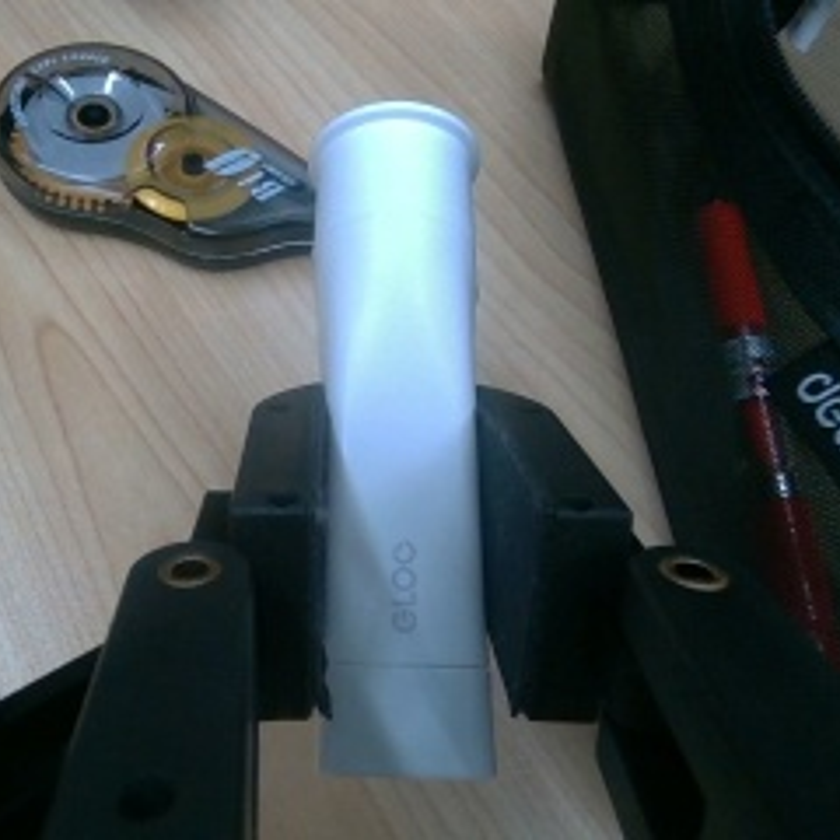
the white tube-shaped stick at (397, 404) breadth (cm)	1.9
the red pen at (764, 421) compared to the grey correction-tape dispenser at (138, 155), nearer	red pen
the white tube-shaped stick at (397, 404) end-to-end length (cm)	9.5
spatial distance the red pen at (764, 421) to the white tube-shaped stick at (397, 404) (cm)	5.2
